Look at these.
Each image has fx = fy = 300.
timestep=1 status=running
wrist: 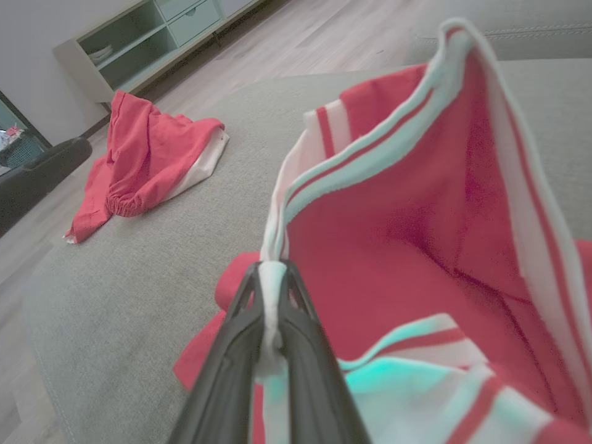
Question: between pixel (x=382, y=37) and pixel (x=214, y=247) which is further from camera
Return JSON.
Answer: {"estimate": "pixel (x=382, y=37)"}

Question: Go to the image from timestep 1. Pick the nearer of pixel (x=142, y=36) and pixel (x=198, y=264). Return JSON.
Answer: {"estimate": "pixel (x=198, y=264)"}

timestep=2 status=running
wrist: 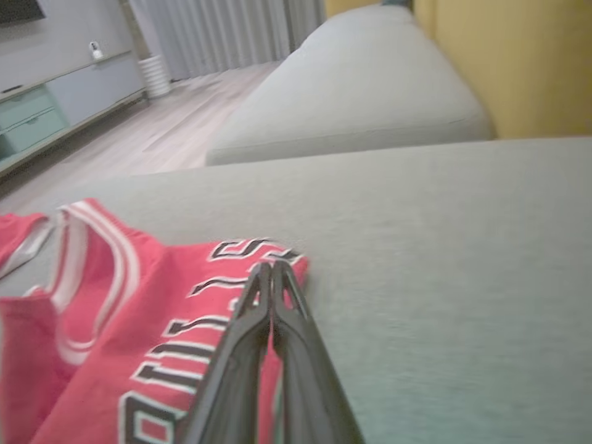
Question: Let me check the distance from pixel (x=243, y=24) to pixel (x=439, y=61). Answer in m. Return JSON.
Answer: {"estimate_m": 3.29}

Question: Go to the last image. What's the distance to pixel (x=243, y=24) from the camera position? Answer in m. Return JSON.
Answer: {"estimate_m": 3.40}

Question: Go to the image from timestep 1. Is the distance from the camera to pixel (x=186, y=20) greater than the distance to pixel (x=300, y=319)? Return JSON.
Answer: {"estimate": true}

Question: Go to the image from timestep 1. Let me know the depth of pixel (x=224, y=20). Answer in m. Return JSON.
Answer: {"estimate_m": 2.17}

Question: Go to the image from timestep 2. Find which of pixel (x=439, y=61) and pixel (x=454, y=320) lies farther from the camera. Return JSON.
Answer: {"estimate": "pixel (x=439, y=61)"}

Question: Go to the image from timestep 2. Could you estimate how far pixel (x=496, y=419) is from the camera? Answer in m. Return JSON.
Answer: {"estimate_m": 0.14}

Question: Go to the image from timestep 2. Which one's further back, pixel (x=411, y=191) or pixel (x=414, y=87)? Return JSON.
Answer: {"estimate": "pixel (x=414, y=87)"}

